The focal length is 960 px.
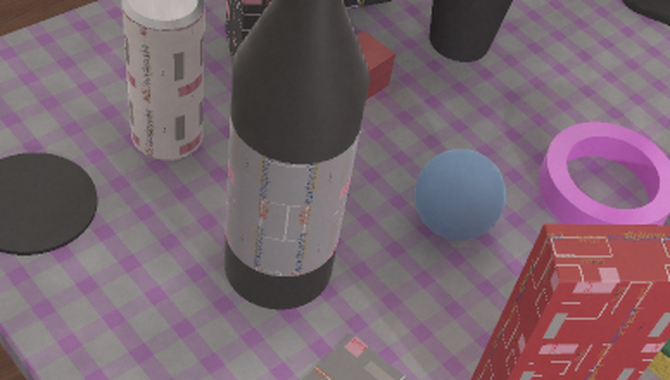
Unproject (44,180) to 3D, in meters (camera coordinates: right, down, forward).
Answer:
(-0.207, -0.006, 0.696)

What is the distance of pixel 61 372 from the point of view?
0.60m

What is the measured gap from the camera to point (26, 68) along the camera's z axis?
2.529 feet

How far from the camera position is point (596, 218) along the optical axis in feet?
2.33

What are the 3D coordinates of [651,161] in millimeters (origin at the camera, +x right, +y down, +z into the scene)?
(254, -23, 755)

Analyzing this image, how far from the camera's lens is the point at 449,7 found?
0.80 meters

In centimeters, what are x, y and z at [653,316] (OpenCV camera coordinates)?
(17.3, 6.9, 50.8)

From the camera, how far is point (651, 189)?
0.76 meters

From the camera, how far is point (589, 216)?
2.332 feet

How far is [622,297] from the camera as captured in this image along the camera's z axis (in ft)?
1.61

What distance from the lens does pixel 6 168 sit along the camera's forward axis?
2.293 feet

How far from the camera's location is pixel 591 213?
71.1 centimetres
